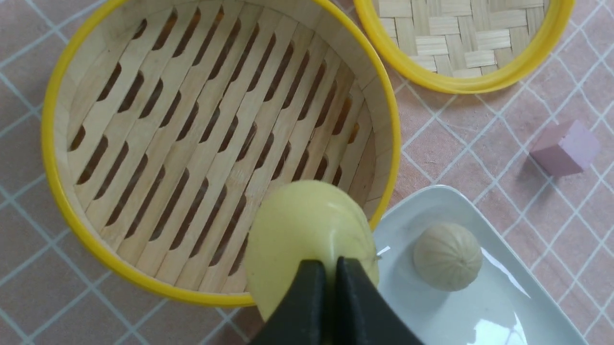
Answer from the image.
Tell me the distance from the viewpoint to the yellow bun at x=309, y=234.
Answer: Approximately 11.7cm.
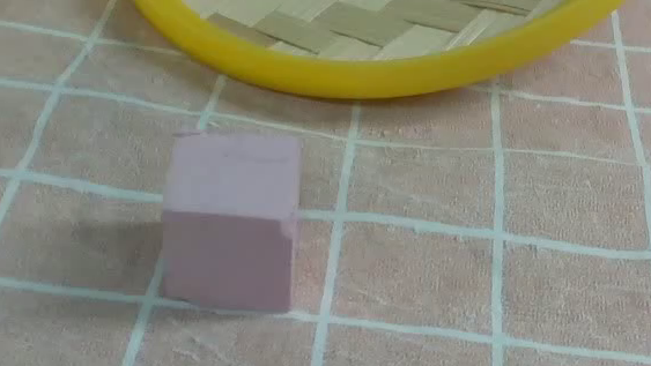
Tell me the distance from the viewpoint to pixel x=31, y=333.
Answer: Approximately 27.5cm.
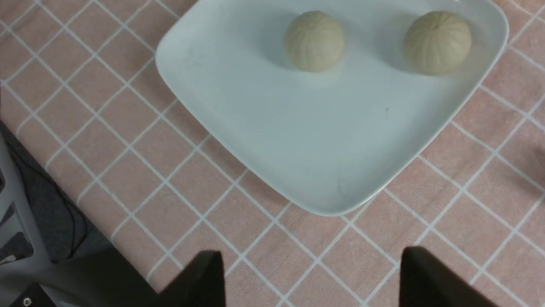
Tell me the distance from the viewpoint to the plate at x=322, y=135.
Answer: Approximately 40.8cm.
